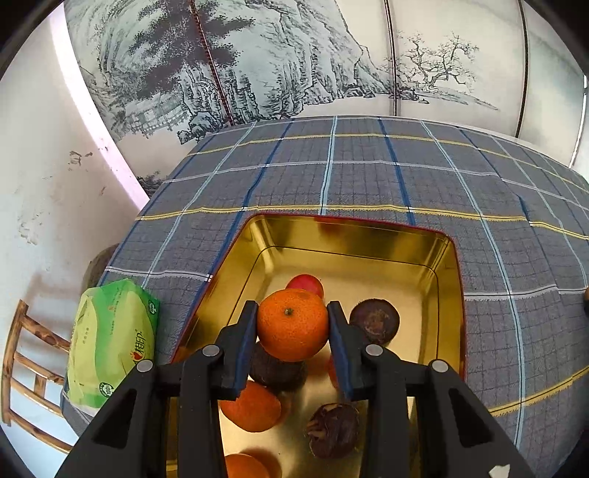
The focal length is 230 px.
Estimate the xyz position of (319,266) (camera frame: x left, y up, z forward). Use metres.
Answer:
(-0.025, -0.015, 0.213)

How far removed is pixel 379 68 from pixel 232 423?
0.759 meters

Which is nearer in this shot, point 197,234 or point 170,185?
point 197,234

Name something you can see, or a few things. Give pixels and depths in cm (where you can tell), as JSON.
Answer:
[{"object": "red fruit", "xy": [307, 283]}, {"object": "wooden chair", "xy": [26, 367]}, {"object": "orange tangerine", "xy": [292, 323], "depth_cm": 9.6}, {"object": "painted screen", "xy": [295, 65], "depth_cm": 46.0}, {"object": "gold-lined tin", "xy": [349, 232], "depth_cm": 18.6}, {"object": "green tissue pack", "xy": [110, 341], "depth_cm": 13.4}]

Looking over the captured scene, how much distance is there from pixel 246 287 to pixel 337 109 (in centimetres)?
59.0

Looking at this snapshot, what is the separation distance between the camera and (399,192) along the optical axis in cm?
26.1

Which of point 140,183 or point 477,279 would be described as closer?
point 477,279

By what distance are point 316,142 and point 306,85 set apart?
0.929 feet

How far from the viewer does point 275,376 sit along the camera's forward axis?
0.130 m

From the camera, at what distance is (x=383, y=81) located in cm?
46.9

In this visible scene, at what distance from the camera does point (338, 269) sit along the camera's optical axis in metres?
0.206

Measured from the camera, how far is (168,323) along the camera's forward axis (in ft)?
0.635

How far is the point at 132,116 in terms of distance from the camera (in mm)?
532

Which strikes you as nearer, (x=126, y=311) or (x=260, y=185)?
(x=126, y=311)

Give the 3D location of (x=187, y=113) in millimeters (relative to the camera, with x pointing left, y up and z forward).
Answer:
(331, 428, 563)

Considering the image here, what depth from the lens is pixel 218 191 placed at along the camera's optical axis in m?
0.333

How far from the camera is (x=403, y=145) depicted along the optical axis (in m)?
0.340

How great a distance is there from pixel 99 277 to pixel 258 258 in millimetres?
776
